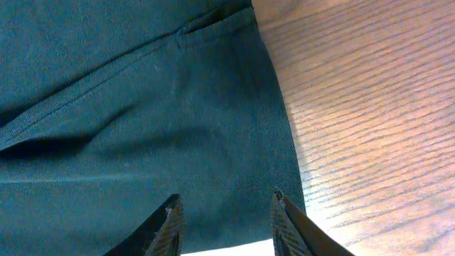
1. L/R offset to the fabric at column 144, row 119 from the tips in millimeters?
left 56
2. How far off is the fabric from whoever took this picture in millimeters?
159
